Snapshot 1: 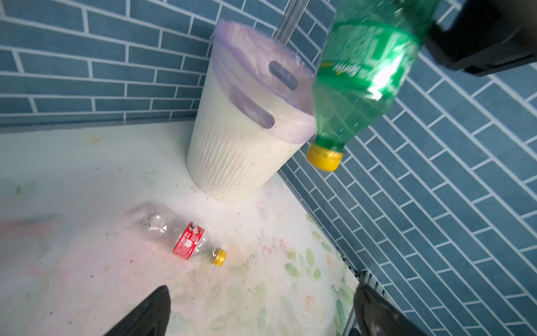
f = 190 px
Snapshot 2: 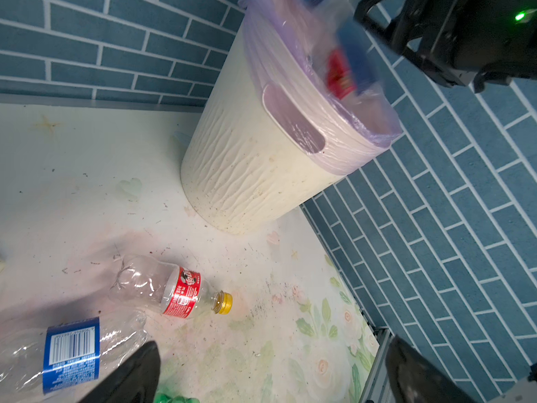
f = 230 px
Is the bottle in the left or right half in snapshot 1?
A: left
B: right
B
